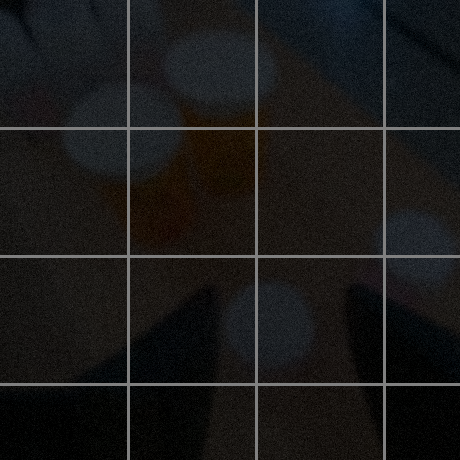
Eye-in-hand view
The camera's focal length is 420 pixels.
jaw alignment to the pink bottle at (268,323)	5mm left, then 14mm down
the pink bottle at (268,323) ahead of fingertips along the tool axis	12mm
